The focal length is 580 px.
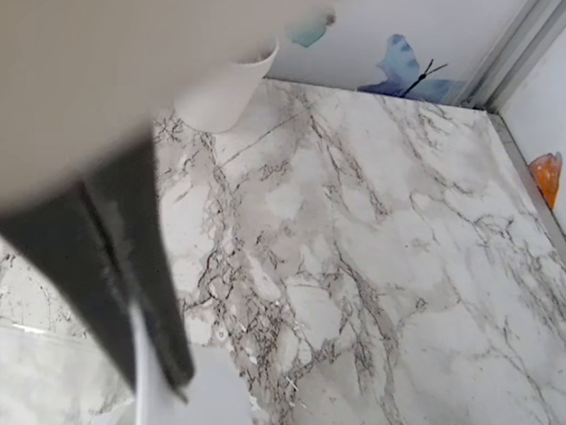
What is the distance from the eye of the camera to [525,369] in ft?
1.706

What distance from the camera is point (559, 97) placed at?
2.263 feet

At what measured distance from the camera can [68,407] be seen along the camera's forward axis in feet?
1.182

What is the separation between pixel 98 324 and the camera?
102mm

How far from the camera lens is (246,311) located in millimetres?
456

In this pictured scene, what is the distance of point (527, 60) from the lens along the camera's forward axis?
0.720 m

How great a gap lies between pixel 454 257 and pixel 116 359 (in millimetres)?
490

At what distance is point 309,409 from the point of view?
42.8 centimetres

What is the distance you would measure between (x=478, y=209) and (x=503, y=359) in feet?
0.494

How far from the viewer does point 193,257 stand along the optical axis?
46.8cm

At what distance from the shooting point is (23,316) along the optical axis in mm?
382

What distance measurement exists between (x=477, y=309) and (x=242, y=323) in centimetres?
20.5

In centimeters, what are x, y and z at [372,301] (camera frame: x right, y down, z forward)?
(6.4, 6.6, 50.6)

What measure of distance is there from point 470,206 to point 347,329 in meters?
0.207

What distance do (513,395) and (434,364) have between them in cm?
5.9

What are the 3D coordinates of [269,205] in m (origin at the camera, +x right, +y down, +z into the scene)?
(-0.016, -0.006, 0.531)

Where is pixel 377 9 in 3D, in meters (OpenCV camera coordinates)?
(0.094, -0.207, 0.679)
